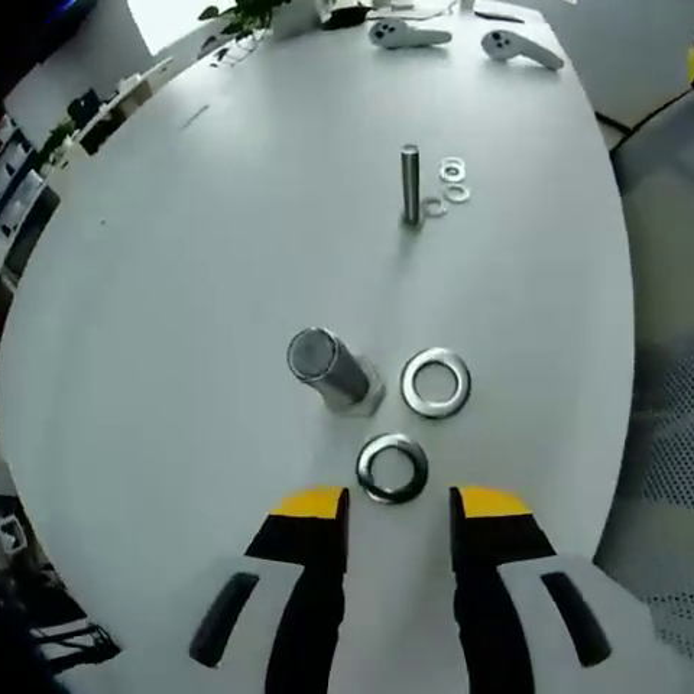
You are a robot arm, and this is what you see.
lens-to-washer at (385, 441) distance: 15.5 centimeters
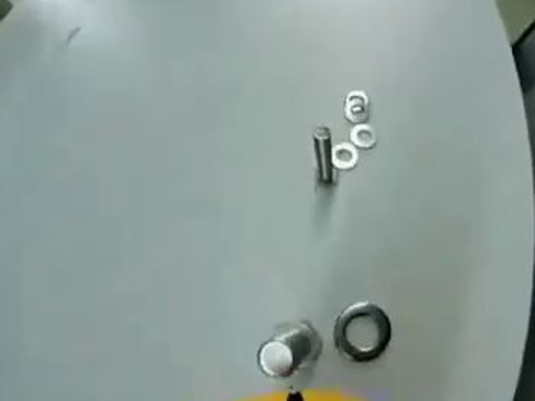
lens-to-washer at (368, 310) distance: 20.5 centimeters
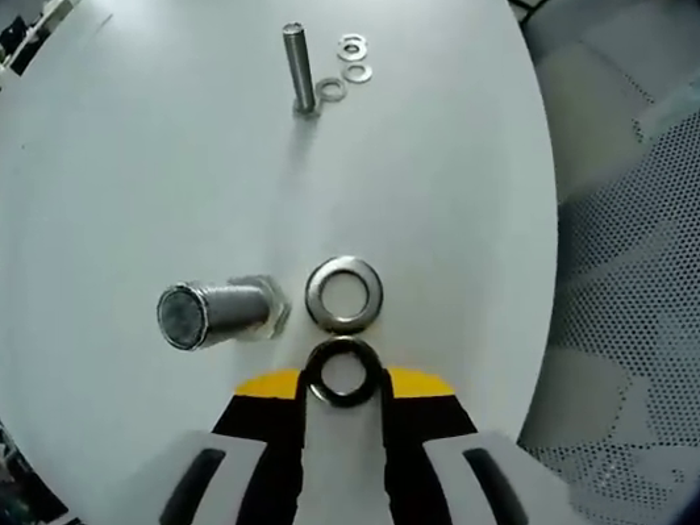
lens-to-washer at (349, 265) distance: 13.4 centimeters
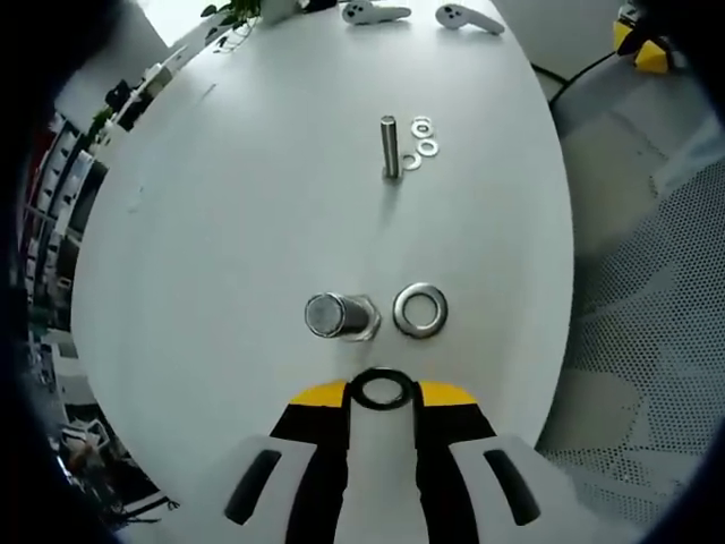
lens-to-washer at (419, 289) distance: 16.1 centimeters
